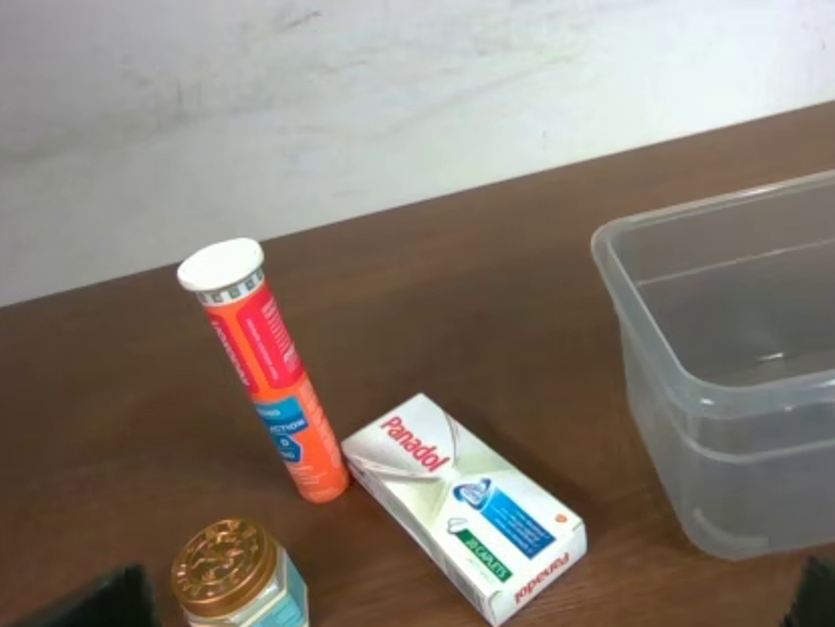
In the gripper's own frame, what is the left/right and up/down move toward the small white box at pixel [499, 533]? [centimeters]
0.8 centimeters right; 10.7 centimeters down
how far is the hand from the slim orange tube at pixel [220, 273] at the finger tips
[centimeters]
about 20.1 centimeters
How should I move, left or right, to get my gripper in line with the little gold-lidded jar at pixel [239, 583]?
left
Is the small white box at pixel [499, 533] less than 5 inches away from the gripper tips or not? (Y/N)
N
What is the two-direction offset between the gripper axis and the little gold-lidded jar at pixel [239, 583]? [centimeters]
8.9 centimeters left; 10.8 centimeters down
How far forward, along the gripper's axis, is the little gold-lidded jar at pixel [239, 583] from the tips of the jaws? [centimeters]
about 11.1 centimeters
